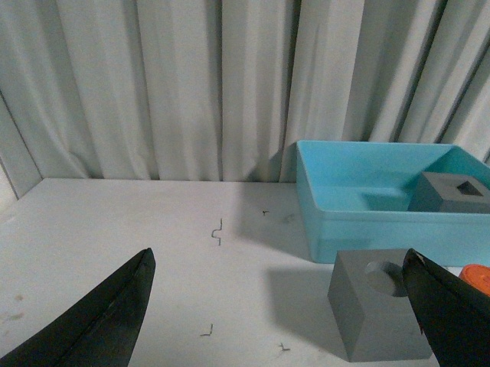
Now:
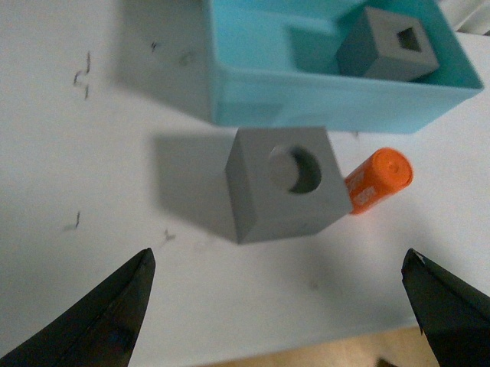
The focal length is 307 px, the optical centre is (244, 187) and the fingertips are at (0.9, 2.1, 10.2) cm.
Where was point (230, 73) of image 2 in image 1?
[327, 213]
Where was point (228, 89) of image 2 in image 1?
[326, 228]
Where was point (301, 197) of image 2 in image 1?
[402, 299]
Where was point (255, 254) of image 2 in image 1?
out of view
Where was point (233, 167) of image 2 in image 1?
[336, 283]
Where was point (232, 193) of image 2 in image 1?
[337, 311]
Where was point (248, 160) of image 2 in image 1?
[350, 270]
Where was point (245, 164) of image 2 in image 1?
[347, 274]
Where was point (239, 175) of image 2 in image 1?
[342, 286]
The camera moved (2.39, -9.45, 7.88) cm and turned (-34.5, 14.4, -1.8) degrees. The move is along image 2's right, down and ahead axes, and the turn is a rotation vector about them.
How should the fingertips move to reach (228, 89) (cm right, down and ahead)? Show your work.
In image 1: (326, 228)
Lens distortion: small
With the camera's turn undone = (326, 228) rotated by (34.5, -14.4, 1.8) degrees = (251, 34)
Disparity in y = 34 − 89 = -55 px
Pixels from centre = 34 − 187 = -153 px
Depth = (focal length × move down − pixels from centre × move ahead) / disparity = (307 × (-9.45) − (-153) × 7.88) / (-55) = (-2901.15 − (-1205.64)) / (-55) = -1695.51 / (-55) = 30.8 cm
Right of the camera = (x − centre x) × depth / focal length = (228 − 244) × 30.8 / 307 = -1.6 cm
Down from the camera = (y − centre y) × depth / focal length = (89 − 187) × 30.8 / 307 = -9.8 cm
From the fingertips = (right, down, depth) − fingertips = (-1.6, -9.8, 30.8) − (0.9, 2.1, 10.2) = (-2.5, -11.9, 20.6) cm
Is that point where the fingertips would close? no
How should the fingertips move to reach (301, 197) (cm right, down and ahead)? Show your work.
In image 1: (402, 299)
Lens distortion: small
With the camera's turn undone = (402, 299) rotated by (34.5, -14.4, 1.8) degrees = (309, 109)
Disparity in y = 109 − 197 = -88 px
Pixels from centre = 109 − 187 = -78 px
Depth = (focal length × move down − pixels from centre × move ahead) / disparity = (307 × (-9.45) − (-78) × 7.88) / (-88) = (-2901.15 − (-614.64)) / (-88) = -2286.51 / (-88) = 26.0 cm
Right of the camera = (x − centre x) × depth / focal length = (301 − 244) × 26.0 / 307 = 4.8 cm
Down from the camera = (y − centre y) × depth / focal length = (197 − 187) × 26.0 / 307 = 0.8 cm
From the fingertips = (right, down, depth) − fingertips = (4.8, 0.8, 26.0) − (0.9, 2.1, 10.2) = (3.9, -1.3, 15.8) cm
Is that point where the fingertips would close? no
